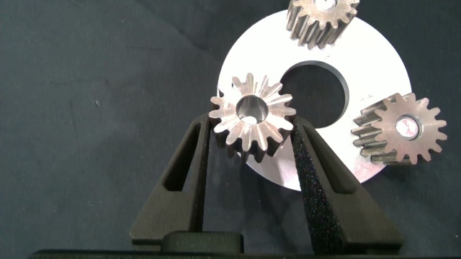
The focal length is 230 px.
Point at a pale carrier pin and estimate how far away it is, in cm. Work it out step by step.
Location: (408, 126)
Edge pixels: (398, 121), (417, 134)
Apparent size = √((417 - 398)² + (134 - 121)²) = 23 px
Real size ≈ 1.3 cm
Depth = focal length × real size / apparent size = 230 × 1.3 / 23 = 13.0 cm
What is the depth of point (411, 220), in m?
0.159
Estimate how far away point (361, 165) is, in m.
0.157
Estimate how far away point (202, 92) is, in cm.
17.7
